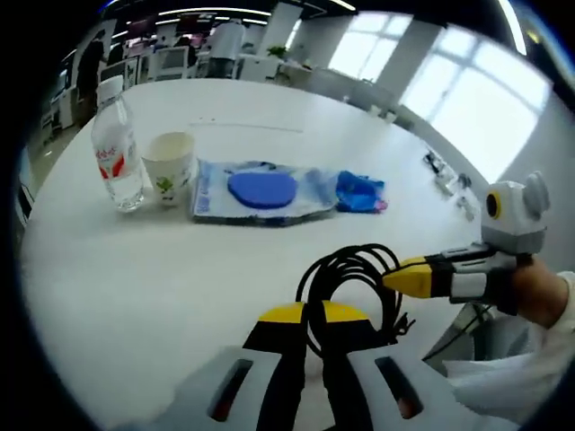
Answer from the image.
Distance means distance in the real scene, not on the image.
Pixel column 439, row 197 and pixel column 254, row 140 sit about sixty-seven centimetres from each other.
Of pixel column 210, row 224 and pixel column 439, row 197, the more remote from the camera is pixel column 439, row 197.
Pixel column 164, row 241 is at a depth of eighteen centimetres.
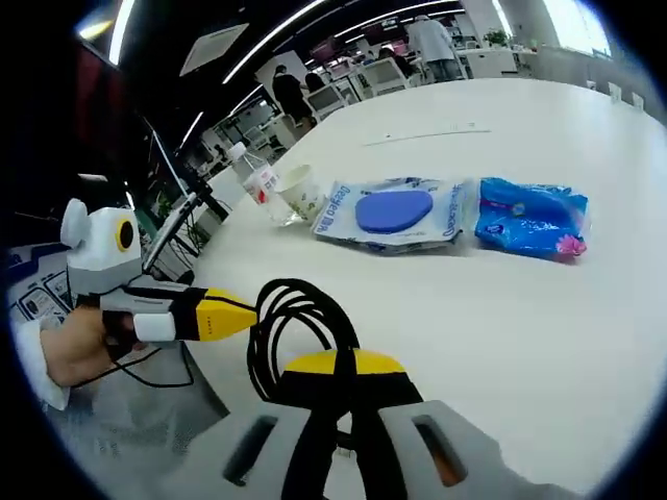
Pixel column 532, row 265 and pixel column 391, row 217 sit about seventeen centimetres from each other.
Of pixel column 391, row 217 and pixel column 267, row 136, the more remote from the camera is pixel column 267, row 136.
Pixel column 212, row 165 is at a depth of four hundred eighty-six centimetres.
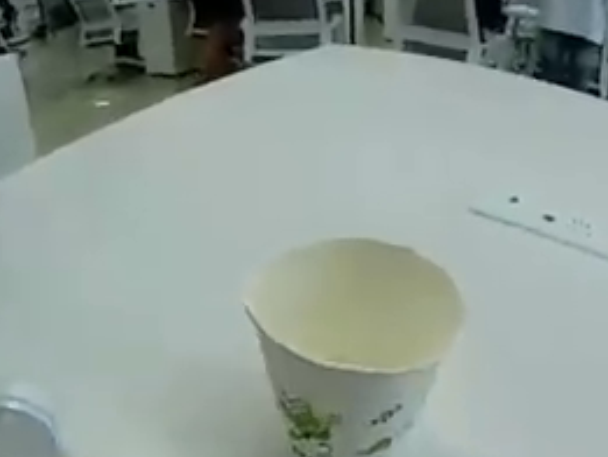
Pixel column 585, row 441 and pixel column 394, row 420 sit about twelve centimetres from each other.
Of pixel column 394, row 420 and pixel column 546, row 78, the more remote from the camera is pixel column 546, row 78.
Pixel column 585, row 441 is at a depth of nineteen centimetres.
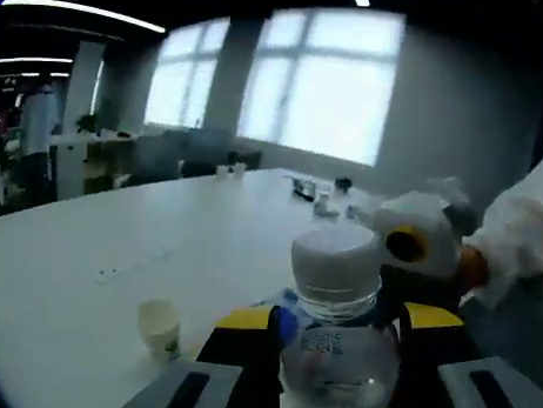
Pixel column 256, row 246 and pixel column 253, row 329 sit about sixty-five centimetres from each other.
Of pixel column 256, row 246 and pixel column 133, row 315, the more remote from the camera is pixel column 256, row 246.
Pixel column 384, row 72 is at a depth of two hundred seven centimetres.
